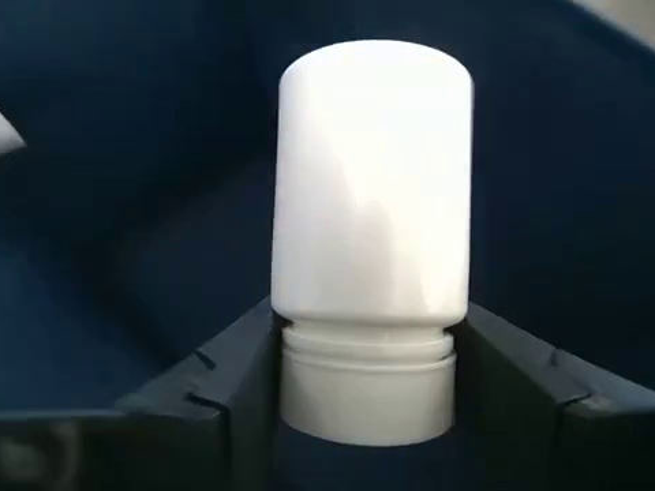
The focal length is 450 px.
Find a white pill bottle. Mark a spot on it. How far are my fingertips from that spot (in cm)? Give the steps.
Where the fingertips would meet: at (374, 320), depth ≈ 10.9 cm
White pill bottle: at (370, 231), depth ≈ 8.2 cm
Forward = object depth - fingertip depth = 8.2 - 10.9 = -2.7 cm
Right of the fingertips ≈ -0.3 cm
Down from the fingertips ≈ -2.1 cm
Straight-line distance = √(forward² + right² + down²) = √((-2.7)² + (-0.3)² + (-2.1)²) = 3.4 cm
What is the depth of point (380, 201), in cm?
8.3
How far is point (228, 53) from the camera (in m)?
0.336
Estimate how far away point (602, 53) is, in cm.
20.9
